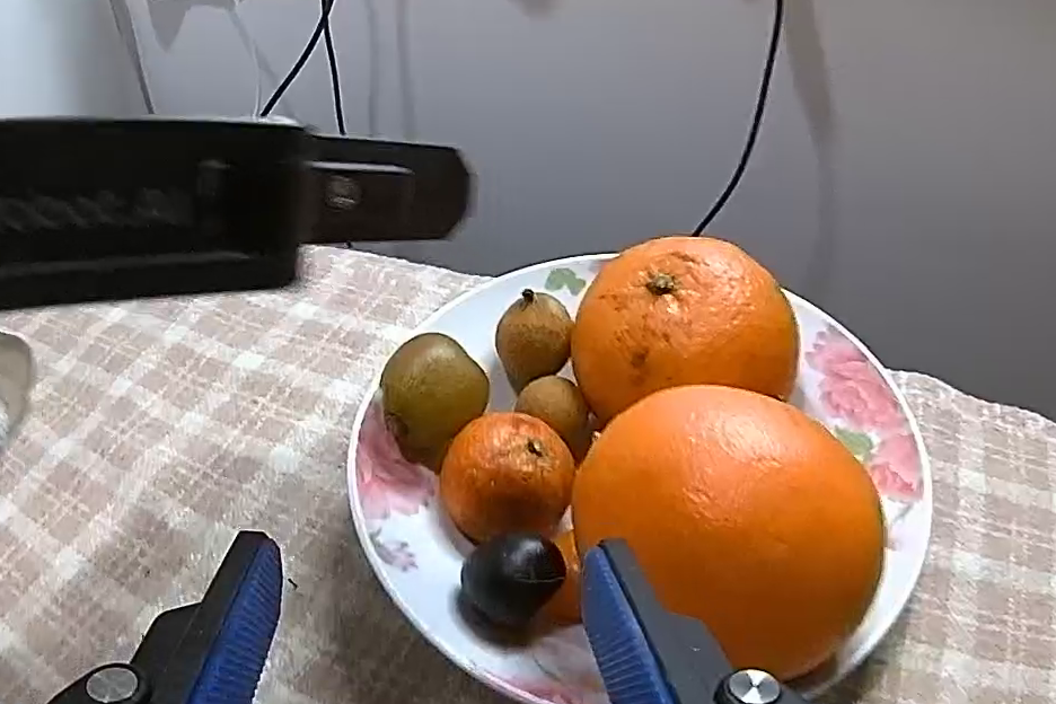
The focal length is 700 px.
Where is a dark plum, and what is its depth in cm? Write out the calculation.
Pixel: (512, 578)
Edge pixels: (477, 615), (543, 538)
Size in the image = sqrt((543 - 477)**2 + (615 - 538)**2) = 101 px
Physical size ~ 2.5 cm
Distance = focal length * physical size / size in the image = 700 * 2.5 / 101 = 17.3 cm
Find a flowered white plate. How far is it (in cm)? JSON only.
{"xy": [902, 442], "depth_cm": 17.6}
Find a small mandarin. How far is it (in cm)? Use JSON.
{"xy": [509, 478], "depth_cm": 18.3}
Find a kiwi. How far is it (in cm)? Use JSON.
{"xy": [436, 380], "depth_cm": 19.8}
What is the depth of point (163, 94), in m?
0.533
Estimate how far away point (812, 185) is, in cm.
34.0
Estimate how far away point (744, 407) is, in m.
0.137
